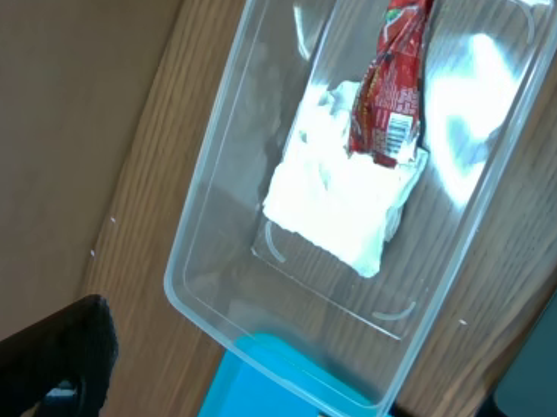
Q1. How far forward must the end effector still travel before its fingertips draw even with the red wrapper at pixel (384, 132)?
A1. 25.6 cm

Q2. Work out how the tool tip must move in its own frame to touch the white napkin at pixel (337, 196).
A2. left 1.0 cm, down 12.8 cm, forward 26.5 cm

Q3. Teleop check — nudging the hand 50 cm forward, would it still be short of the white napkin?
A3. nope

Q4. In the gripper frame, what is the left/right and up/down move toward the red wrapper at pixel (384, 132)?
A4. right 2.5 cm, down 7.0 cm

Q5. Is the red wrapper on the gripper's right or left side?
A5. right

